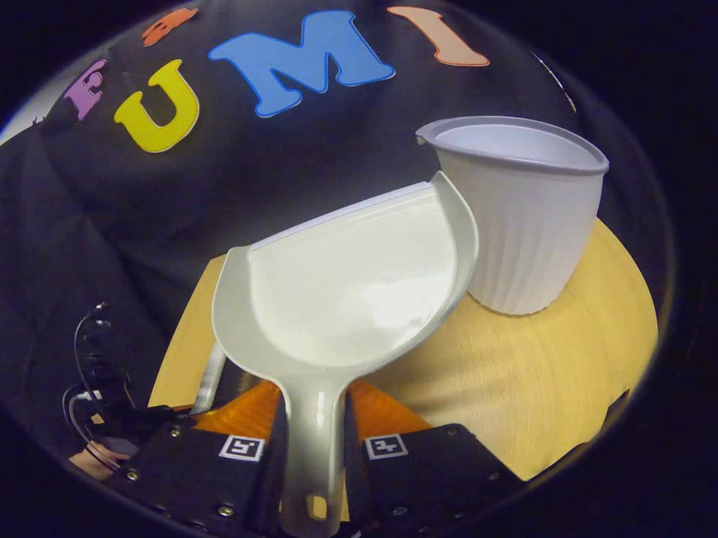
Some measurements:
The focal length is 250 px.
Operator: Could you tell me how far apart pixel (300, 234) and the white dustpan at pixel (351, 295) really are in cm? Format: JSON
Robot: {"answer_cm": 7.0}
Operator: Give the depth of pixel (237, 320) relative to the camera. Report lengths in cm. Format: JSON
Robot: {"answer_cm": 15.4}
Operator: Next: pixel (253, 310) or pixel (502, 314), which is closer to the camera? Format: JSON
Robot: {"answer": "pixel (253, 310)"}
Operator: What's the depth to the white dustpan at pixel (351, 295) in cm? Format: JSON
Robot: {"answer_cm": 16.8}
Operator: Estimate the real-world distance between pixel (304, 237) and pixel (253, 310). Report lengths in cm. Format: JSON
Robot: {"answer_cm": 7.7}
